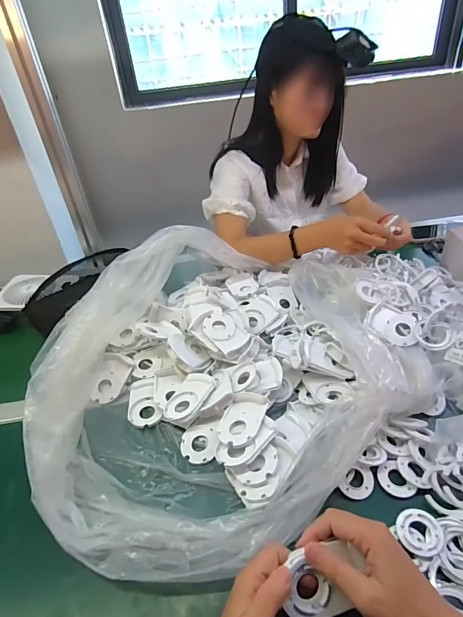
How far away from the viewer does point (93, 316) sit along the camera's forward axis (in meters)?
0.544

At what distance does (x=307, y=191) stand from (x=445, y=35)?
1.122 meters

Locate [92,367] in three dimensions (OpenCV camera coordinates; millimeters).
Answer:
(-221, 94, 569)

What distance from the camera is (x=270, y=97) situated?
0.846m

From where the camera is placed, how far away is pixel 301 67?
30.93 inches

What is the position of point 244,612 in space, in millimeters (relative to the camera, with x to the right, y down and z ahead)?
(10, 239, 281)

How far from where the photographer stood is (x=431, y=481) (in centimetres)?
41.4

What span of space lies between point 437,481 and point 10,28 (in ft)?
3.162

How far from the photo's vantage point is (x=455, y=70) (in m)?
1.500

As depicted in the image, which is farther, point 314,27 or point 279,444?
point 314,27

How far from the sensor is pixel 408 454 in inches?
17.33

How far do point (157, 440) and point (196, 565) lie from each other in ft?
0.572

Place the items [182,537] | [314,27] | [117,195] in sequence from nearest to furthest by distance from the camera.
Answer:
[182,537]
[314,27]
[117,195]

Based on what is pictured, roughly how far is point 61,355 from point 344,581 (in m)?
0.412

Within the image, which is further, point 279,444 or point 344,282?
point 344,282

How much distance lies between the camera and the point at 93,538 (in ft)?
1.274

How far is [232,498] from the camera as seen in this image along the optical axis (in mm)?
429

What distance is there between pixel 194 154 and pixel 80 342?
141.8 centimetres

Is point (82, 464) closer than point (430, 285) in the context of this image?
Yes

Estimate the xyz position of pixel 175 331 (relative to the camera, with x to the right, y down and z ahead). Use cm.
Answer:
(-9.8, 4.0, 63.1)

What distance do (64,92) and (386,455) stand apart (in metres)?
1.640

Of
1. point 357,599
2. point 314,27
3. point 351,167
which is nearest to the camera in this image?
point 357,599

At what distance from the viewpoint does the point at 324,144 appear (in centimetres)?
94.6
